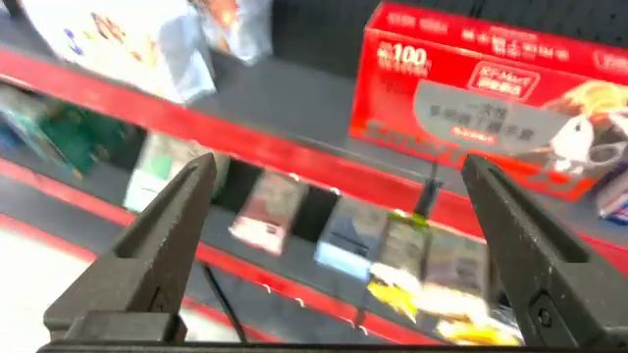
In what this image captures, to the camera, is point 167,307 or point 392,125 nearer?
point 167,307

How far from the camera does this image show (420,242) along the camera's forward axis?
0.690m

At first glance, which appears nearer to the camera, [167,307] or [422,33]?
[167,307]

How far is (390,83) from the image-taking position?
0.286m

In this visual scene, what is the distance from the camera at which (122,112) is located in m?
0.430

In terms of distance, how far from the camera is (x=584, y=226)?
11.41 inches

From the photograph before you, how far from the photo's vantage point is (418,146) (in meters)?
0.323

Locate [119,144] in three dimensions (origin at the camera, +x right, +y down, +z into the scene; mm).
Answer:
(-516, -92, 858)

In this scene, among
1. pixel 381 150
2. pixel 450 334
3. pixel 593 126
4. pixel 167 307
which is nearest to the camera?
pixel 167 307

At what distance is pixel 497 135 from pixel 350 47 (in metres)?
0.271

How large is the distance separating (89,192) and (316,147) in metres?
0.710

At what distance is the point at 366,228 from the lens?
0.693 metres

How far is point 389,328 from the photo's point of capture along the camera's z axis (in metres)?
0.623

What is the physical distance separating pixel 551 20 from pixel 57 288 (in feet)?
4.844

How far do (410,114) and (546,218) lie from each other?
223 mm

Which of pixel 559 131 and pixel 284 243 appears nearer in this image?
pixel 559 131

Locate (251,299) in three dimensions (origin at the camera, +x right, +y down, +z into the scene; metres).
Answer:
(-0.191, 0.386, 1.025)

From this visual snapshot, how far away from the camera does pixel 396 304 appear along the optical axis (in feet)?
2.086

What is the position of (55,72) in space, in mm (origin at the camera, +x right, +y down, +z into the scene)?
(-358, -150, 446)

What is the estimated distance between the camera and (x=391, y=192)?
0.327 m

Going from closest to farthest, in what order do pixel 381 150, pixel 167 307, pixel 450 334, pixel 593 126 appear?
1. pixel 167 307
2. pixel 593 126
3. pixel 381 150
4. pixel 450 334

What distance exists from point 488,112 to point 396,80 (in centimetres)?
8.2

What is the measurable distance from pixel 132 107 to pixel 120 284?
0.411m
